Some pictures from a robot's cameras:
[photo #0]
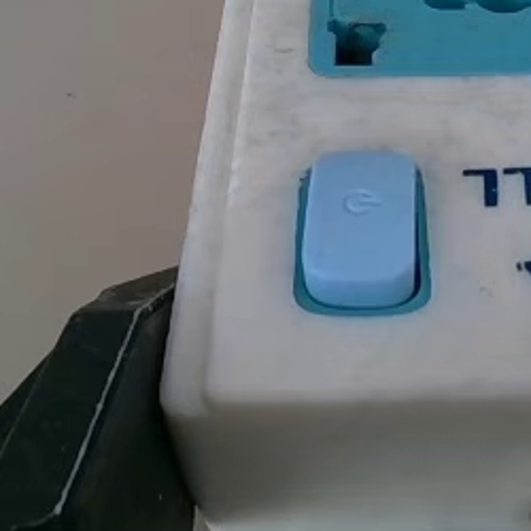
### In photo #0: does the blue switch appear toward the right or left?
right

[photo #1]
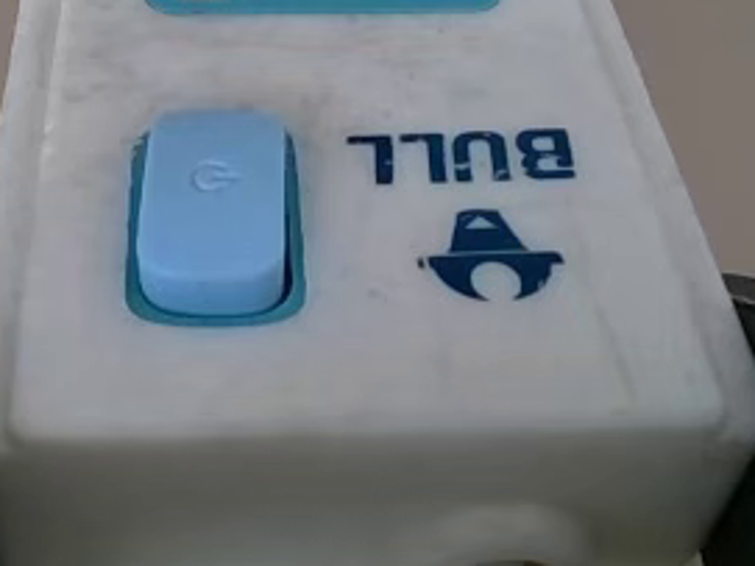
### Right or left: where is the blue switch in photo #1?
left

